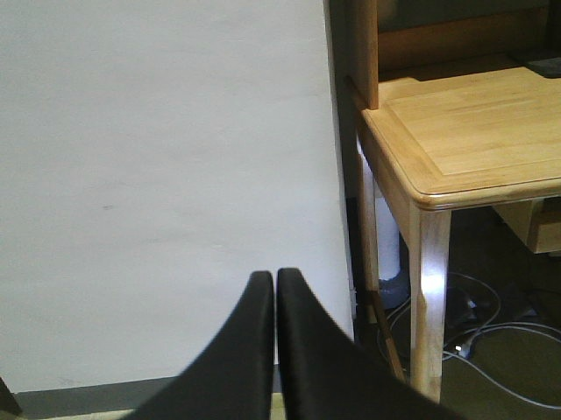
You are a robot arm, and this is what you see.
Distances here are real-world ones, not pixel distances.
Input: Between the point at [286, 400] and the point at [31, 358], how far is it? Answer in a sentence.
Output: A straight line from the point at [31, 358] to the point at [286, 400] would be 1.157 meters long.
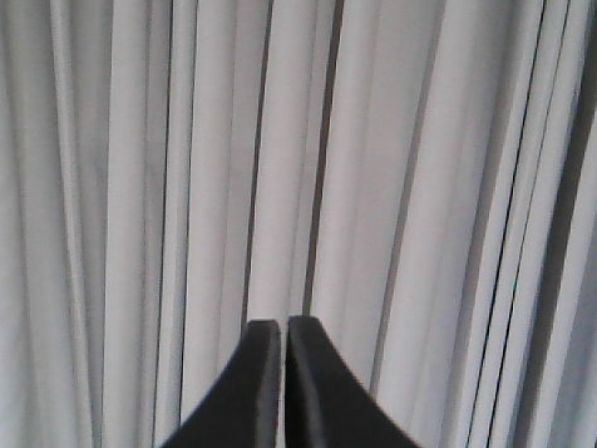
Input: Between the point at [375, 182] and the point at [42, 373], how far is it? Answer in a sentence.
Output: A straight line from the point at [42, 373] to the point at [375, 182] would be 0.635 meters long.
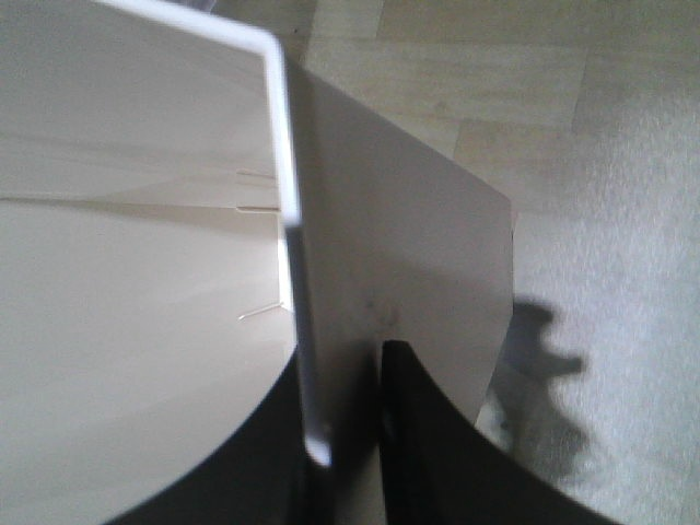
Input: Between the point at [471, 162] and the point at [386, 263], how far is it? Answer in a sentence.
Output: A straight line from the point at [386, 263] to the point at [471, 162] would be 1.130 meters long.
